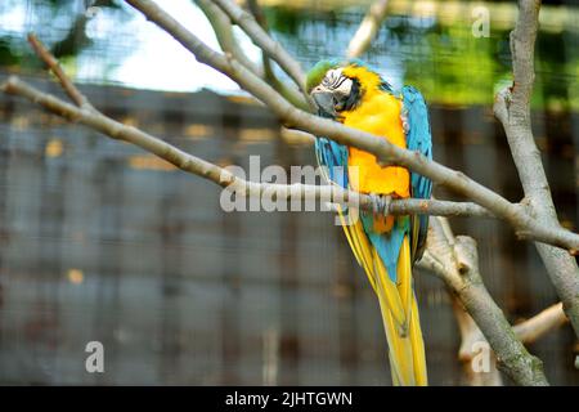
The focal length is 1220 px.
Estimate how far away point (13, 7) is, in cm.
336.6
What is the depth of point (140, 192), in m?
3.38
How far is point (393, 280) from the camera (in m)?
2.67
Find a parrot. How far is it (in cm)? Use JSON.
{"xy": [384, 186], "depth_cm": 266.0}
